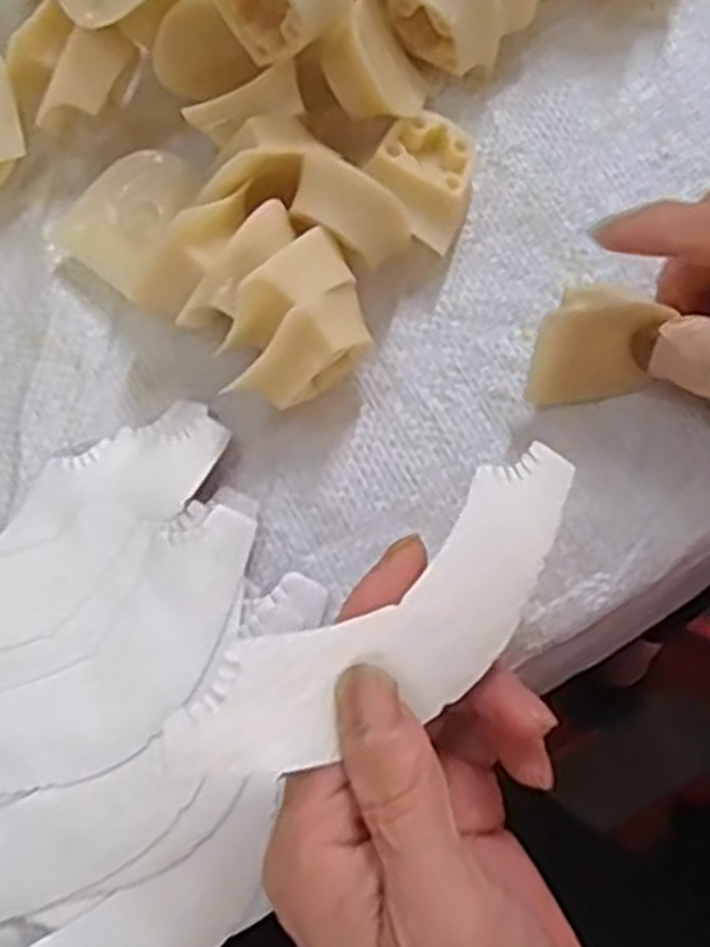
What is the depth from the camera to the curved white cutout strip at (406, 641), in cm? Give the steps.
Opposite edges: (178, 746), (571, 463)
Actual span across the view ~ 11.3 cm
Span in pixels = sqrt((571 - 178)**2 + (746 - 463)**2) = 484 px
Focal length ~ 910 px
Distance from the camera = focal length * actual span / span in pixels = 910 * 11.3 / 484 = 21.2 cm
